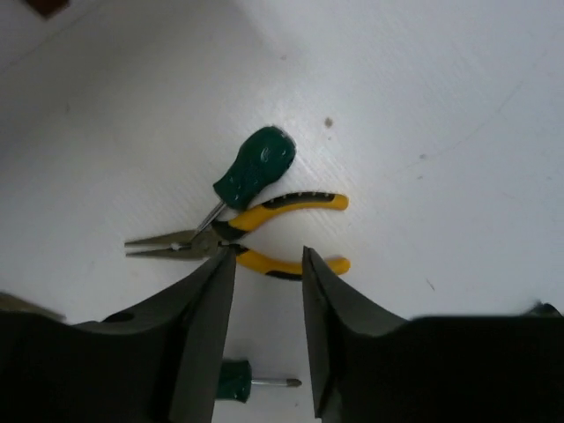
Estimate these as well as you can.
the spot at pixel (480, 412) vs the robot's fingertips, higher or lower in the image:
Lower.
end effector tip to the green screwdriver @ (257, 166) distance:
0.088 m.
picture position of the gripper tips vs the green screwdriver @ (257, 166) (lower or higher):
Lower.
